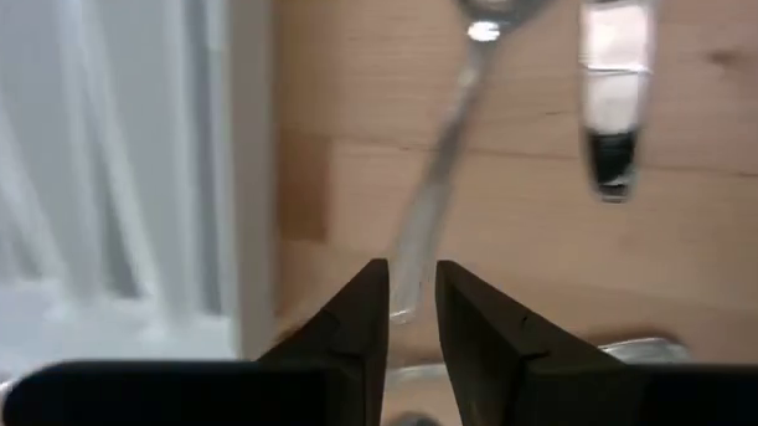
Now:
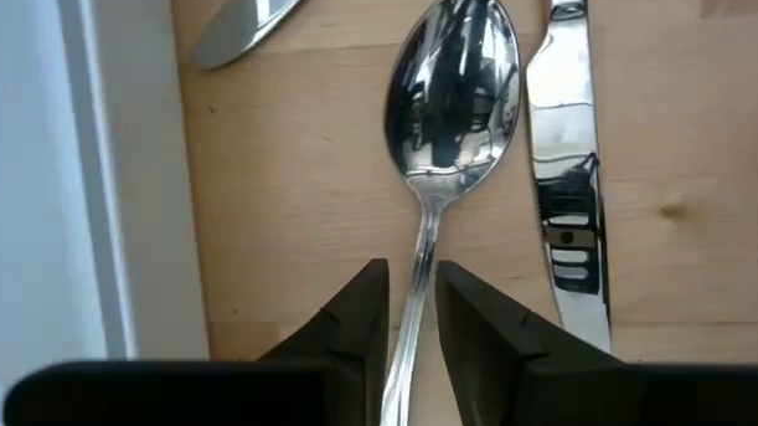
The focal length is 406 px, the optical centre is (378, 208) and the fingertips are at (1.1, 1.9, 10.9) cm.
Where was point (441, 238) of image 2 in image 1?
[489, 72]
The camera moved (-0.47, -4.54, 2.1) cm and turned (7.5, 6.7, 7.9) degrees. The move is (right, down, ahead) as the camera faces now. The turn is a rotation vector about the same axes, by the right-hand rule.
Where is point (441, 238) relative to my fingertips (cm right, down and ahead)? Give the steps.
Same point in image 1: (489, 72)
Lens distortion: small
With the camera's turn undone = (489, 72) rotated by (-7.5, -6.7, -7.9) degrees = (422, 121)
Shift in y = 121 − 238 = -117 px
Pixels from centre = 121 − 208 = -87 px
Depth = (focal length × move down − pixels from centre × move ahead) / shift = (406 × (-4.54) − (-87) × 2.1) / (-117) = (-1843.24 − (-182.7)) / (-117) = -1660.54 / (-117) = 14.2 cm
Right of the camera = (x − centre x) × depth / focal length = (441 − 378) × 14.2 / 406 = 2.2 cm
Down from the camera = (y − centre y) × depth / focal length = (238 − 208) × 14.2 / 406 = 1.0 cm
From the fingertips = (right, down, depth) − fingertips = (2.2, 1.0, 14.2) − (1.1, 1.9, 10.9) = (1.1, -0.9, 3.3) cm
Between the fingers? no
